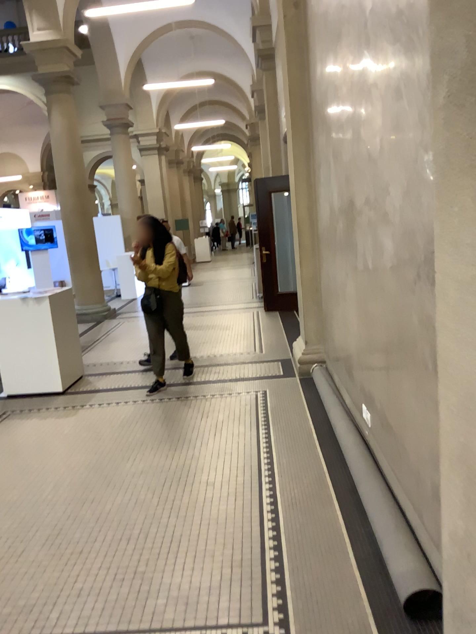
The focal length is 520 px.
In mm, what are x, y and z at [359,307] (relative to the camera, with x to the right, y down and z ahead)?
(726, -48, 3162)

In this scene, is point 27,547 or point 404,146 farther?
point 27,547

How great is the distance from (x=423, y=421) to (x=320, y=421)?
201 centimetres

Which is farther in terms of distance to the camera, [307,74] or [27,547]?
[307,74]

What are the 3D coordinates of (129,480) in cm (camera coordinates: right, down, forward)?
(-69, 103, 328)

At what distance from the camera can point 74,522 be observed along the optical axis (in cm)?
286

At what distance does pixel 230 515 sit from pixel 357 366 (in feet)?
4.16

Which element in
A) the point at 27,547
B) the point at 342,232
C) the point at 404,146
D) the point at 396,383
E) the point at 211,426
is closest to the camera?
the point at 404,146

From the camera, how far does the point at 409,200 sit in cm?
197

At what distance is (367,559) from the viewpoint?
232 cm

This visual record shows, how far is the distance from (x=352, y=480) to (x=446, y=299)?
6.64 ft

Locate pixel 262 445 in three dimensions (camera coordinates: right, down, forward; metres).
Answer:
(0.16, 0.90, 3.61)

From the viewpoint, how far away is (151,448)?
373cm

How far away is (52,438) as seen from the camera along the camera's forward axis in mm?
4113

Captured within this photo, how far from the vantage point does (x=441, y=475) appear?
51.8 inches

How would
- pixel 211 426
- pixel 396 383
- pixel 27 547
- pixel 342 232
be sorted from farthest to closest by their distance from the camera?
pixel 211 426
pixel 342 232
pixel 27 547
pixel 396 383

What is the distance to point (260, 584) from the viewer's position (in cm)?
225

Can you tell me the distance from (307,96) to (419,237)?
109 inches

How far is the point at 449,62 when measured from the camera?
106 centimetres

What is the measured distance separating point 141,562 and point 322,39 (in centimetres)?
335

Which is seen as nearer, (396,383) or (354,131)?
(396,383)

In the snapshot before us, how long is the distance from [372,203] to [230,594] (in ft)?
6.24

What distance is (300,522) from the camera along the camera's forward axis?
266 centimetres
